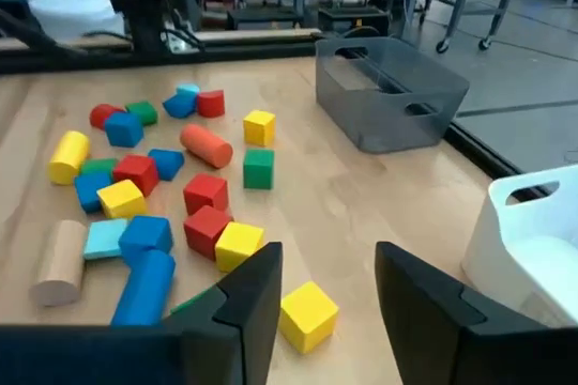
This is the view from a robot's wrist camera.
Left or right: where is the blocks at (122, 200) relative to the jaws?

left

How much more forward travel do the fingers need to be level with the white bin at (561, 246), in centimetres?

18.8 centimetres

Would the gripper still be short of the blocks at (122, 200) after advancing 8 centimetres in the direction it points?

yes

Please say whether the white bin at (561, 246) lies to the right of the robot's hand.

yes

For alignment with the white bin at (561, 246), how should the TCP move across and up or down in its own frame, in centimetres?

right by 23.7 centimetres; down by 10.3 centimetres

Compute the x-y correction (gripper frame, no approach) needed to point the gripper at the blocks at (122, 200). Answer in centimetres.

left by 16.1 centimetres; down by 5.5 centimetres

